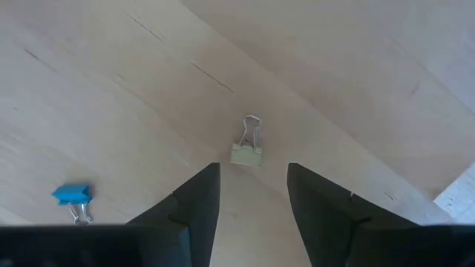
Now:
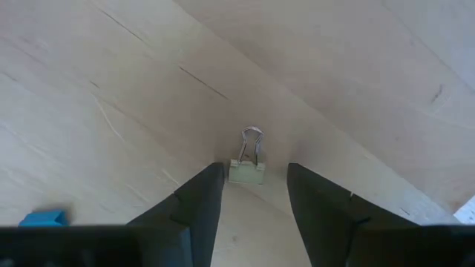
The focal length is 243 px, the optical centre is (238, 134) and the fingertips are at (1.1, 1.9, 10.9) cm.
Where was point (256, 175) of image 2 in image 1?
[254, 157]
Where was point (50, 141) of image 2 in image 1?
[81, 125]
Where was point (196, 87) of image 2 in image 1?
[205, 82]
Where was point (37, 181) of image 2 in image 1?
[66, 158]
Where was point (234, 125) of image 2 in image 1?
[236, 114]
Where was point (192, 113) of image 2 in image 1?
[202, 104]
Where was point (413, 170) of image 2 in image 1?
[394, 160]
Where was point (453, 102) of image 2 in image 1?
[427, 97]
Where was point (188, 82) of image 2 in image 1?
[199, 77]
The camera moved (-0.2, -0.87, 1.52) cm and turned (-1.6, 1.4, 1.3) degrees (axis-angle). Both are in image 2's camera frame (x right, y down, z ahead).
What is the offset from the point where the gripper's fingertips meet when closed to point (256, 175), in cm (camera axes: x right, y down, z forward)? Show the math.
Match in image 1: (254, 157)
Lens distortion: small
Without the rotation = (254, 157) rotated by (1.6, -1.4, -1.3) degrees = (248, 150)
Disparity in y = 150 − 175 = -25 px
Pixels from centre = 150 − 134 = 16 px
Depth = (focal length × move down − pixels from centre × move ahead) ÷ disparity = (243 × (-0.87) − 16 × 1.52) ÷ (-25) = (-211.41 − 24.32) ÷ (-25) = -235.73 ÷ (-25) = 9.4 cm
Right of the camera = (x − centre x) × depth ÷ focal length = (256 − 238) × 9.4 ÷ 243 = 0.7 cm
Down from the camera = (y − centre y) × depth ÷ focal length = (175 − 134) × 9.4 ÷ 243 = 1.6 cm
Offset = (right, down, depth) − fingertips = (0.7, 1.6, 9.4) − (1.1, 1.9, 10.9) = (-0.4, -0.3, -1.5) cm
Between the fingers? yes
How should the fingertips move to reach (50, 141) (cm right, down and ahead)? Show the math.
Match in image 1: (81, 125)
Lens distortion: small
Without the rotation = (81, 125) rotated by (1.6, -1.4, -1.3) degrees = (72, 122)
Disparity in x = 72 − 50 = 22 px
Pixels from centre = 72 − 238 = -166 px
Depth = (focal length × move right − pixels from centre × move ahead) ÷ disparity = (243 × (-0.2) − (-166) × 1.52) ÷ 22 = (-48.6 − (-252.32)) ÷ 22 = 203.72 ÷ 22 = 9.3 cm
Right of the camera = (x − centre x) × depth ÷ focal length = (50 − 238) × 9.3 ÷ 243 = -7.2 cm
Down from the camera = (y − centre y) × depth ÷ focal length = (141 − 134) × 9.3 ÷ 243 = 0.3 cm
Offset = (right, down, depth) − fingertips = (-7.2, 0.3, 9.3) − (1.1, 1.9, 10.9) = (-8.3, -1.6, -1.6) cm
Between the fingers? no
